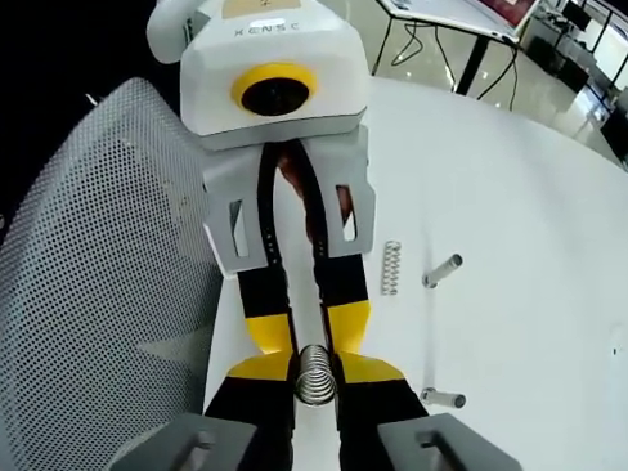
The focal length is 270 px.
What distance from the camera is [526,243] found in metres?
0.294

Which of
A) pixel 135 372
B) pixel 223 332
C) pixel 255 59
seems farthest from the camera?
pixel 223 332

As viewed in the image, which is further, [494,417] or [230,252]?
[494,417]

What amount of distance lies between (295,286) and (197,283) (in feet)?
0.311

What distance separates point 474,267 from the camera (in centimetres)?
27.2

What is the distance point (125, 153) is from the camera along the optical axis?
16.4 cm

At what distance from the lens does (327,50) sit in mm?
69

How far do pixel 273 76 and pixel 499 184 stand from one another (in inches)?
15.70

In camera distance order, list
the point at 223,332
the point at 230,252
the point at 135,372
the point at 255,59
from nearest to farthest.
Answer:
the point at 255,59 < the point at 230,252 < the point at 135,372 < the point at 223,332

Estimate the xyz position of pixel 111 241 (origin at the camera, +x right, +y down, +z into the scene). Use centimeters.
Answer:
(-14.8, 0.3, 15.9)

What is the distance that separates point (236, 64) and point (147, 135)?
0.526 ft

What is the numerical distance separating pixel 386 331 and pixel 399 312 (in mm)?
23

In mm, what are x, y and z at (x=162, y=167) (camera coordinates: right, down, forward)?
(-127, -58, 200)

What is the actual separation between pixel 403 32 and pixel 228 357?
1.215m

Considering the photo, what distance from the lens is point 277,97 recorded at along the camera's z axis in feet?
0.268

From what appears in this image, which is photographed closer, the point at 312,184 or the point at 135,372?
the point at 312,184

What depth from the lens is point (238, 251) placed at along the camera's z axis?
123 mm

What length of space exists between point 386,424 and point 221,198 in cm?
11.0

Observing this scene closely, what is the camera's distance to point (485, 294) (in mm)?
256

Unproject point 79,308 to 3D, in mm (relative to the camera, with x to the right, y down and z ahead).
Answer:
(-162, 49, 131)

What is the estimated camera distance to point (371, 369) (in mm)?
92

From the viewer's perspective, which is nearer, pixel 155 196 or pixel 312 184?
pixel 312 184

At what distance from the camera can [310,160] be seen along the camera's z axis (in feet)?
0.402
